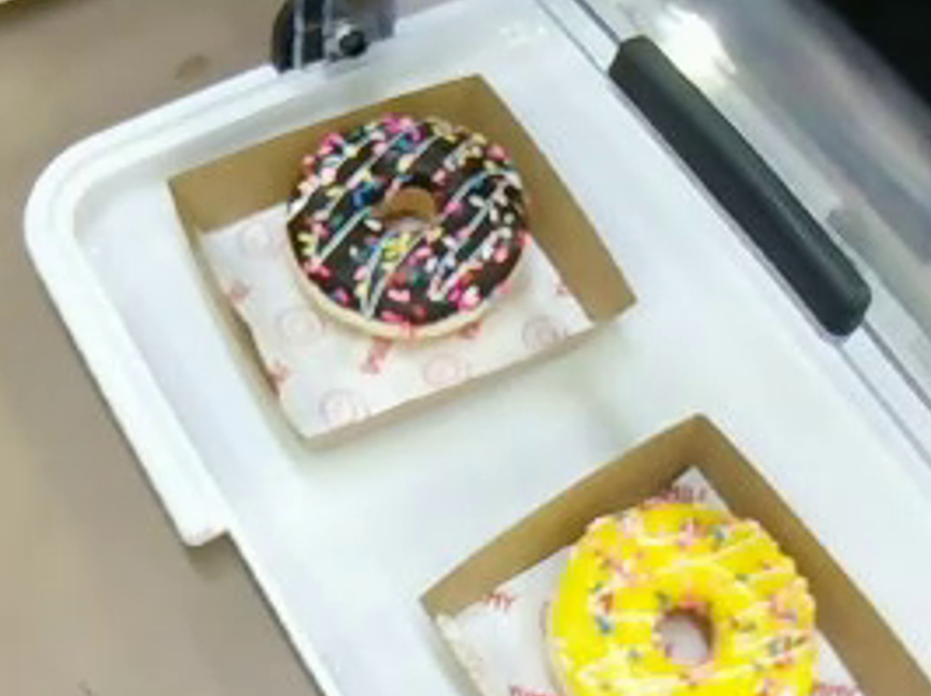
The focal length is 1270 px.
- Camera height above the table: 43 cm
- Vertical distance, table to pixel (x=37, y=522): 0 cm
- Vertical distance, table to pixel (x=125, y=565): 0 cm
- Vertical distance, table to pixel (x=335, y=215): 4 cm
